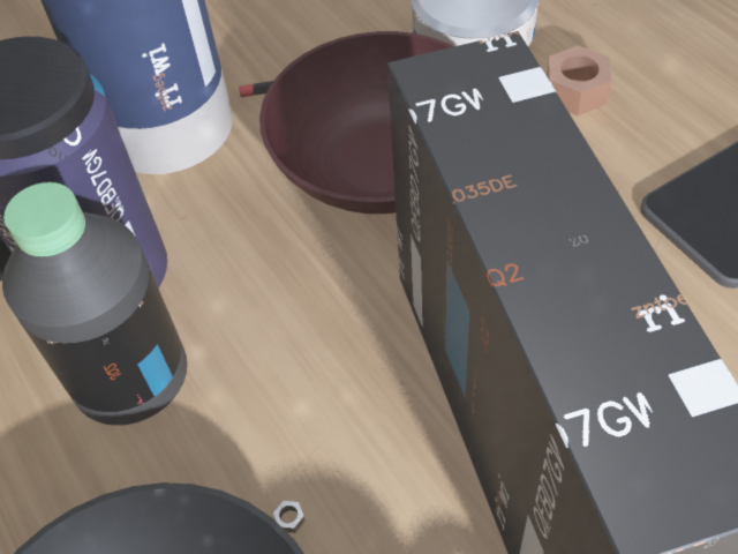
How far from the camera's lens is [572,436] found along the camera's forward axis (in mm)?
282

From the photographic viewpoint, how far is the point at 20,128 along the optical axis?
1.294 ft

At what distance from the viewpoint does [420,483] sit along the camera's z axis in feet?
1.46

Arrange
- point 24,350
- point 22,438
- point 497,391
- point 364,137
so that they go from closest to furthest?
point 497,391 < point 22,438 < point 24,350 < point 364,137

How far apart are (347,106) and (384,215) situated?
87 millimetres

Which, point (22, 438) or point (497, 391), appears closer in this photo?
point (497, 391)

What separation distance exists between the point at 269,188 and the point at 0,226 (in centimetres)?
17.0

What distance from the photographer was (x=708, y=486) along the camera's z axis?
10.63 inches

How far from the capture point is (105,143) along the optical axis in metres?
0.43

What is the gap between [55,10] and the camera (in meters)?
0.49

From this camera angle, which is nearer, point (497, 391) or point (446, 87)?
point (497, 391)

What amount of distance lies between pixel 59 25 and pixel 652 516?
39.9cm

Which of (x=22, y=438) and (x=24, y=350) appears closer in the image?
(x=22, y=438)

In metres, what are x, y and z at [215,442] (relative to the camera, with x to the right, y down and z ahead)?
(-0.079, 0.084, 0.465)

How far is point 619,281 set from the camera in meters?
0.32

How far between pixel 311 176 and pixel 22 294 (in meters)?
0.21

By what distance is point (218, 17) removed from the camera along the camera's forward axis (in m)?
0.67

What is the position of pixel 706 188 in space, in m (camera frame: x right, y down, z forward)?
(0.197, -0.052, 0.532)

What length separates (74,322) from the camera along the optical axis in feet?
1.30

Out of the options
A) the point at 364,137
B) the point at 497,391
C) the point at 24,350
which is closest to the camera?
the point at 497,391

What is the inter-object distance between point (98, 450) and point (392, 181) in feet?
0.76

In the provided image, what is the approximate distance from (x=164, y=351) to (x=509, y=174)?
0.669ft

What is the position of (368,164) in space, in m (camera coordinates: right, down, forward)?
(0.000, -0.070, 0.566)
